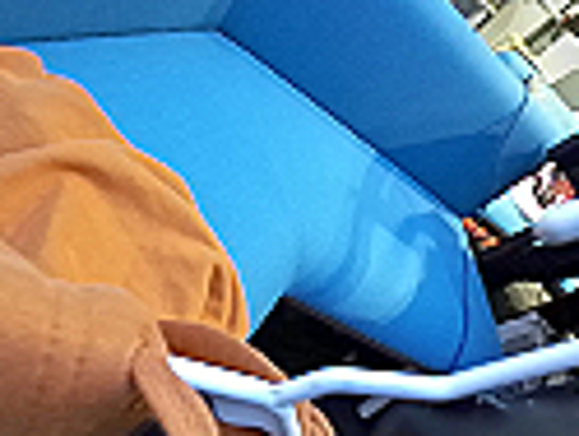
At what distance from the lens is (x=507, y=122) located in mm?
1064

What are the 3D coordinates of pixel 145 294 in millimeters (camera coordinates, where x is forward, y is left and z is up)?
(398, 141, -75)

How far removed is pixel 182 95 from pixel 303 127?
0.303m

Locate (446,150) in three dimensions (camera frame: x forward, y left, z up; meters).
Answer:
(1.107, -0.405, 0.173)

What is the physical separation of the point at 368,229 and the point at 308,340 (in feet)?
1.708

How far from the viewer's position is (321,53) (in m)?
0.943

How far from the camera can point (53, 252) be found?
13.20 inches

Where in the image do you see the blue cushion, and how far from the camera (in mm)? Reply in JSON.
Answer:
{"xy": [284, 173], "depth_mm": 771}

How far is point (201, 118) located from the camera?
0.695 m

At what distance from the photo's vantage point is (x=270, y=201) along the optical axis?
0.699 metres

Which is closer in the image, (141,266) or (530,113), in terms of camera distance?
(141,266)

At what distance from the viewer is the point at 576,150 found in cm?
103.0

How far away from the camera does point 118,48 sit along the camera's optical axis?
66.1 centimetres

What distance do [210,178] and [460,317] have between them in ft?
2.133

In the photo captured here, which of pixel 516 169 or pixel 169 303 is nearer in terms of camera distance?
pixel 169 303

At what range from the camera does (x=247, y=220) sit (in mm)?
638

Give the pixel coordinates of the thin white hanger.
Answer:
(368, 382)

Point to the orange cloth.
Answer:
[30, 257]

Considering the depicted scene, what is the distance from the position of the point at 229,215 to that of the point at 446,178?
75.4 cm

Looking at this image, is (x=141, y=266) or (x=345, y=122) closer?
(x=141, y=266)
